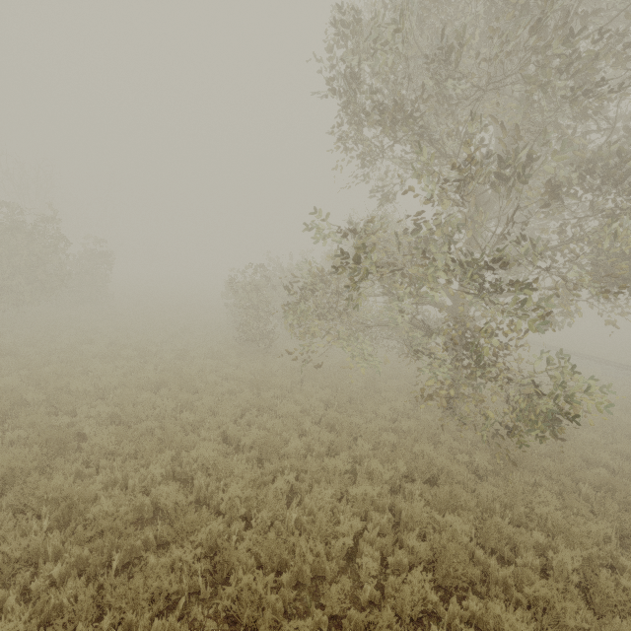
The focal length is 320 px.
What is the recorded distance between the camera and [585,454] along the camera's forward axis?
9.43 meters

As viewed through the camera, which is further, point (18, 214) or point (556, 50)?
point (18, 214)

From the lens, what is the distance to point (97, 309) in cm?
2150

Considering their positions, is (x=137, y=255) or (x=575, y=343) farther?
(x=137, y=255)

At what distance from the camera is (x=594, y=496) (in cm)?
718

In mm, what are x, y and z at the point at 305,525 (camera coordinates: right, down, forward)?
(-189, 3847, 5766)

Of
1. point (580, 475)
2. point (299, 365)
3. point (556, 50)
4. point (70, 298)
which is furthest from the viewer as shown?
point (70, 298)

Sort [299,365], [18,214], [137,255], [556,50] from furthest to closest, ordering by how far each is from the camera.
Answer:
[137,255] → [18,214] → [299,365] → [556,50]

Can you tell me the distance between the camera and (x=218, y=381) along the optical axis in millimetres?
11492

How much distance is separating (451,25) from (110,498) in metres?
12.2

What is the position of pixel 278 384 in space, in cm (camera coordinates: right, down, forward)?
(-137, 253, 1167)

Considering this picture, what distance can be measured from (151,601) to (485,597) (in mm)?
4978

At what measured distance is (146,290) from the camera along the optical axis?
32.2 meters

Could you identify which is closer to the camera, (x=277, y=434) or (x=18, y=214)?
(x=277, y=434)

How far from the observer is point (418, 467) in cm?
766

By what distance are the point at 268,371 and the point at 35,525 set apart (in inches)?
349

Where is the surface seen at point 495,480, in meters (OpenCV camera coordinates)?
(4.47, 4.10, 7.83)

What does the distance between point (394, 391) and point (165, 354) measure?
981 centimetres

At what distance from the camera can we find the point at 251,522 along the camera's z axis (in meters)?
5.49

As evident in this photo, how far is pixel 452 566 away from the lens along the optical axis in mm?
5023

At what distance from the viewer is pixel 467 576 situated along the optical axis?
4.90 meters

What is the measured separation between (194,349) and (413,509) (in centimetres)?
1194

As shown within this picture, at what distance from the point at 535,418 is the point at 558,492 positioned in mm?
2831
